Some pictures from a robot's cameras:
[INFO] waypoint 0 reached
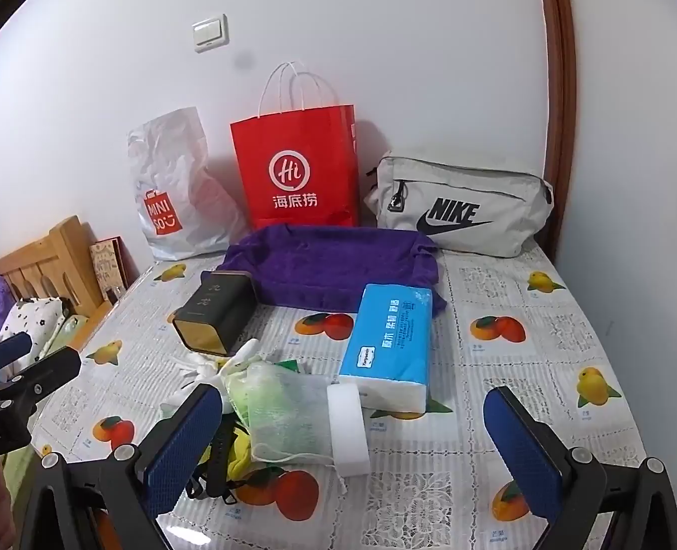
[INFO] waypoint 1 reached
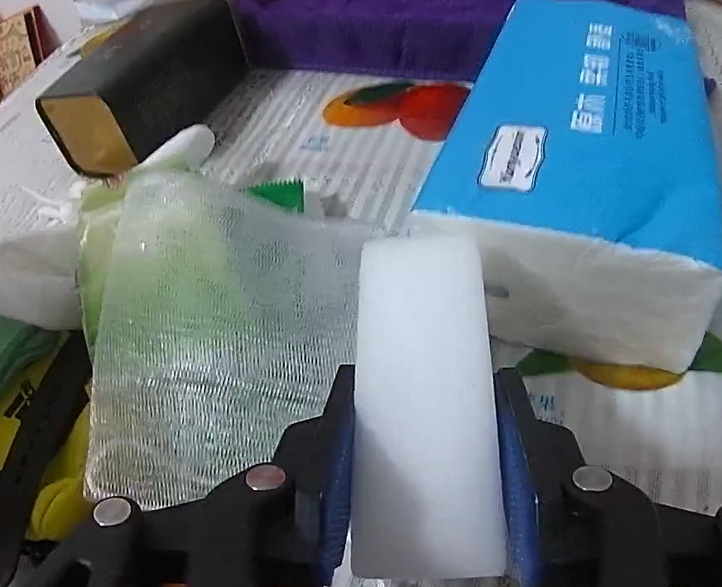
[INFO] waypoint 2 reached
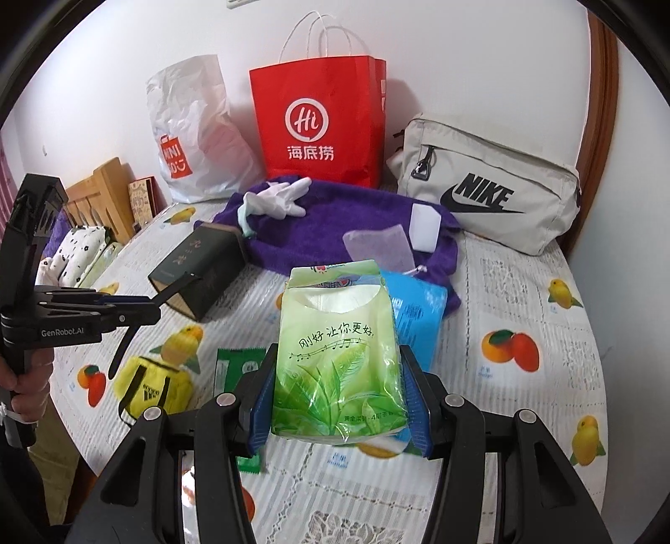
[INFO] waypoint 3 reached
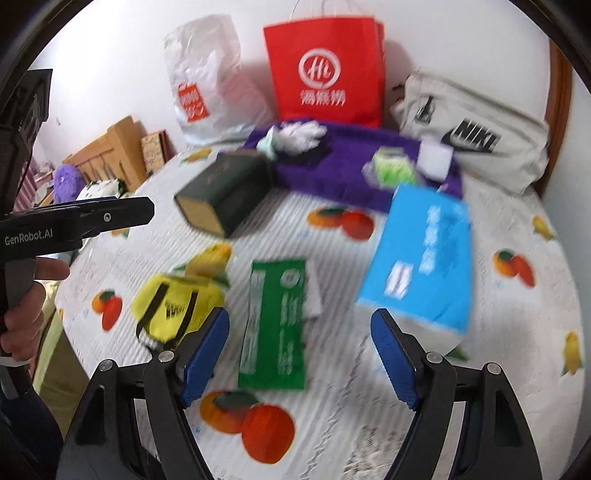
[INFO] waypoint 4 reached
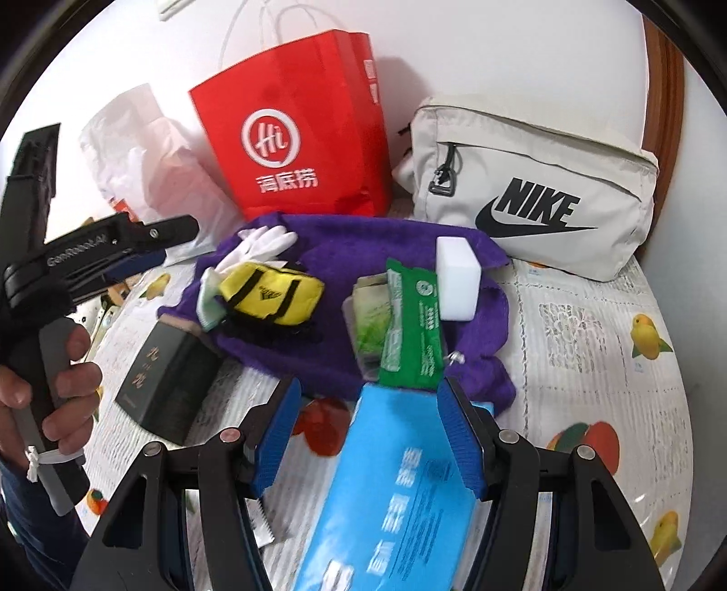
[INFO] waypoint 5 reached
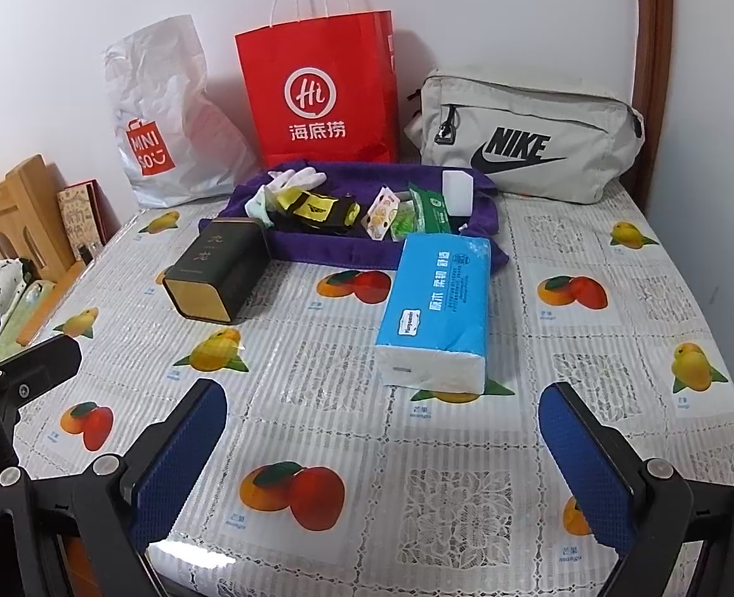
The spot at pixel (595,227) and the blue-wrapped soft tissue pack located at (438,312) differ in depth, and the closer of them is the blue-wrapped soft tissue pack located at (438,312).
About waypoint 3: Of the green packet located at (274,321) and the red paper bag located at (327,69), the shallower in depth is the green packet.
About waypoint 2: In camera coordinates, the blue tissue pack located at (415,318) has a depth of 8.4 inches.
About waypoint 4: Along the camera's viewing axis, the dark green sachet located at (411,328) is 9.1 inches out.
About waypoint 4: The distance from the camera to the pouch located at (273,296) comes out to 11.3 inches.
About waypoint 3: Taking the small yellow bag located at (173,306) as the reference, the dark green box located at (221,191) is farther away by 1.7 inches.
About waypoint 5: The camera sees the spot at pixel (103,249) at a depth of 23.0 inches.
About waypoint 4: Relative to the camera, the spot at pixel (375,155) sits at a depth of 13.0 inches.
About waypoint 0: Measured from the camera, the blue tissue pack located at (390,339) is 12.5 inches away.
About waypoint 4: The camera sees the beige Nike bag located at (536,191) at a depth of 9.5 inches.
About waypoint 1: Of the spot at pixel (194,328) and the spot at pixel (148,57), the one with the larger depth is the spot at pixel (148,57).
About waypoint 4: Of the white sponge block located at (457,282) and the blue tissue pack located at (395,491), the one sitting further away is the white sponge block.
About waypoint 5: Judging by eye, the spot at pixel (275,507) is 10.4 inches from the camera.
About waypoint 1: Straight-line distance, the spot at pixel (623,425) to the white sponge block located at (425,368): 3.0 inches.
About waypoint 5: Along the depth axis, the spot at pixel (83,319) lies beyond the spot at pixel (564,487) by 8.1 inches.
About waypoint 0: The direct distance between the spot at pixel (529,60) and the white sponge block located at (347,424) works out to 32.1 inches.
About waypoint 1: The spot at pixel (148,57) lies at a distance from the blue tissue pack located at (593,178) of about 9.1 inches.
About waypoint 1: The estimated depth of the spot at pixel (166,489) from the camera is 4.8 inches.
